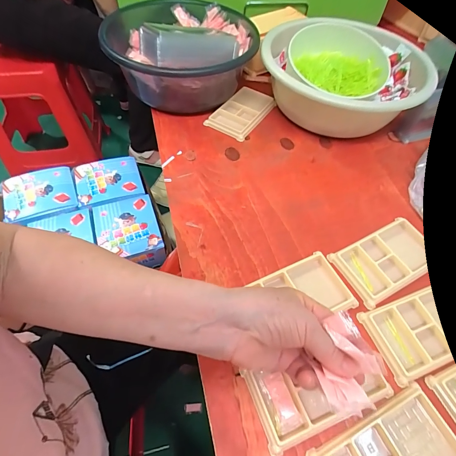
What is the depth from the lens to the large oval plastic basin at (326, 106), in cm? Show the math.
Opposite edges: (268, 72), (437, 72)
Physical size parallel to the image plane ~ 30.1 cm
Size in the image = 437 - 268 = 169 px
Focal length ~ 290 px
Distance = focal length * physical size / size in the image = 290 * 30.1 / 169 = 51.7 cm
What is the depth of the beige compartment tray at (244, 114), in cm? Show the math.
Opposite edges: (203, 124), (275, 104)
Physical size parallel to the image plane ~ 13.7 cm
Size in the image = sqrt((275 - 203)**2 + (124 - 104)**2) = 75 px
Distance = focal length * physical size / size in the image = 290 * 13.7 / 75 = 53.0 cm
